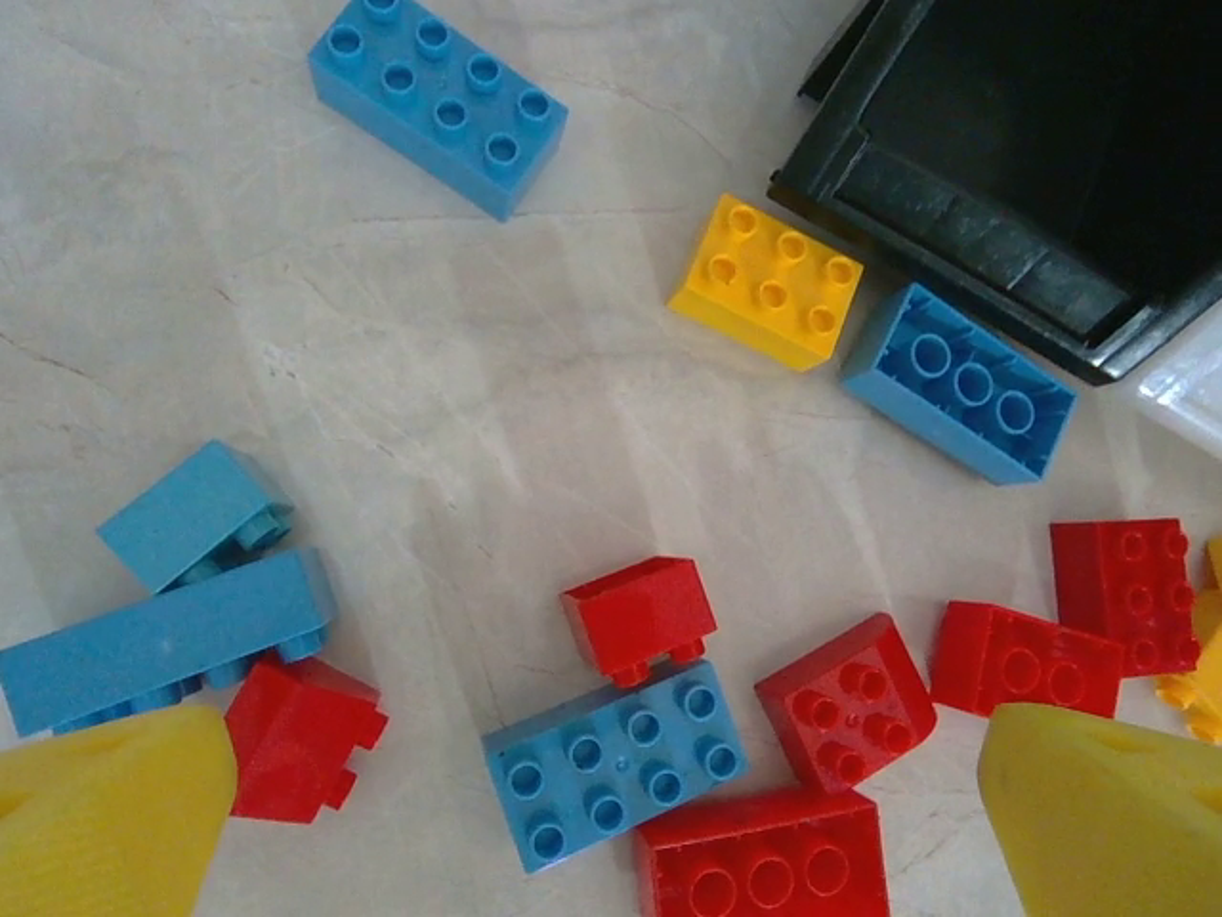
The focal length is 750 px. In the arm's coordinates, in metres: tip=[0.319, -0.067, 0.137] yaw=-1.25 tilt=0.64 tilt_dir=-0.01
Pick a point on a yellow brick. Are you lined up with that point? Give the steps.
Yellow brick: at (766, 285)
Spot straight below the gripper: (502, 652)
Gap right in the picture ≈ 0.070 m
Gap up in the picture ≈ 0.101 m
Picture right, in the arm's axes = (cos(yaw), sin(yaw)) = (cos(-1.25), sin(-1.25)) = (0.315, -0.949)
Picture up, in the arm's axes = (-sin(yaw), cos(yaw)) = (0.949, 0.315)
Move = gap right × picture right + gap up × picture up = 0.070 × (0.315, -0.949) + 0.101 × (0.949, 0.315) = (0.118, -0.035) m
New position = tip + move = (0.319, -0.067) + (0.118, -0.035) = (0.437, -0.102) m
Distance to move = √(0.118² + (-0.035)²) = 0.123 m
Lined up (within 0.02 m)? 0.123 ≥ 0.02, so no
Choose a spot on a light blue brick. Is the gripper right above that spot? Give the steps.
Light blue brick: at (392, 67)
Spot straight below the gripper: (502, 652)
Gap right in the picture ≈ -0.034 m
Gap up in the picture ≈ 0.151 m
Picture right, in the arm's axes = (cos(yaw), sin(yaw)) = (cos(-1.25), sin(-1.25)) = (0.315, -0.949)
Picture up, in the arm's axes = (-sin(yaw), cos(yaw)) = (0.949, 0.315)
Move = gap right × picture right + gap up × picture up = -0.034 × (0.315, -0.949) + 0.151 × (0.949, 0.315) = (0.133, 0.080) m
New position = tip + move = (0.319, -0.067) + (0.133, 0.080) = (0.452, 0.013) m
Distance to move = √(0.133² + 0.080²) = 0.155 m
Lined up (within 0.02 m)? 0.155 ≥ 0.02, so no
